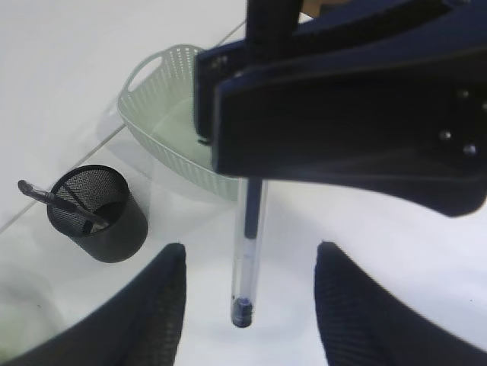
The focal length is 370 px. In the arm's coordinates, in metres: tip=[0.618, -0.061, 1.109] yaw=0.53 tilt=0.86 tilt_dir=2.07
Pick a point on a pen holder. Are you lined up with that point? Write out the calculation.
Pen holder: at (98, 213)
Where the gripper would land, going straight down: (233, 342)
Gap right in the image ~ -0.177 m
Gap up in the image ~ 0.147 m
Image right, in the arm's axes = (cos(yaw), sin(yaw)) = (cos(0.53), sin(0.53)) = (0.863, 0.506)
Image up, in the arm's axes = (-sin(yaw), cos(yaw)) = (-0.506, 0.863)
Move = gap right * image right + gap up * image up = -0.177 * (0.863, 0.506) + 0.147 * (-0.506, 0.863) = (-0.227, 0.037) m
Goal = tip + move = (0.618, -0.061) + (-0.227, 0.037) = (0.391, -0.024) m
Distance to move = sqrt((-0.227)**2 + 0.037**2) = 0.230 m
Lined up (within 0.02 m)? 0.230 >= 0.02, so no
